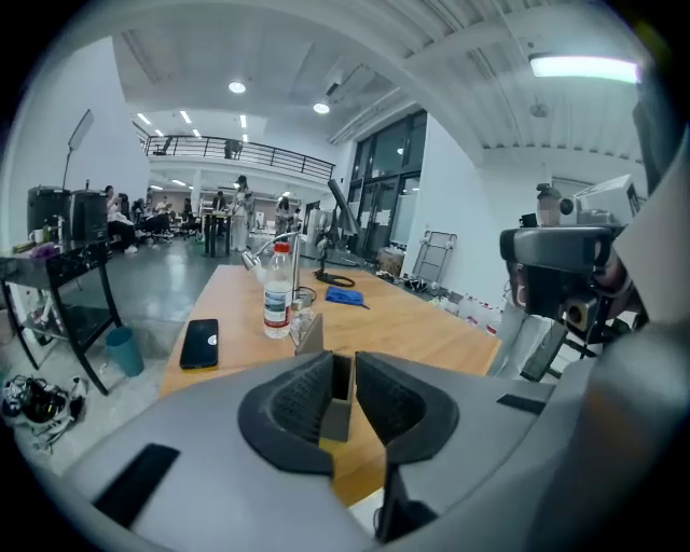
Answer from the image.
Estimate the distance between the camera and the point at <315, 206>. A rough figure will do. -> I'd say 6.1 metres.
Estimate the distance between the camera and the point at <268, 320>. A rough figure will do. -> I'd say 0.3 metres.
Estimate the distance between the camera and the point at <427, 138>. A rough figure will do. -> I'd say 2.7 metres.
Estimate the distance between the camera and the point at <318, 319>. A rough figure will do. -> I'd say 0.2 metres.
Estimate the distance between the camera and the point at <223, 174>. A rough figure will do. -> I'd say 3.9 metres.
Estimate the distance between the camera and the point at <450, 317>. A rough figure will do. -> I'd say 0.7 metres.
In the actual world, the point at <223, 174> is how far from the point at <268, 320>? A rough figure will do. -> ~6.1 metres
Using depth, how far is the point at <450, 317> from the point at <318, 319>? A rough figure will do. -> It comes to 0.7 metres.
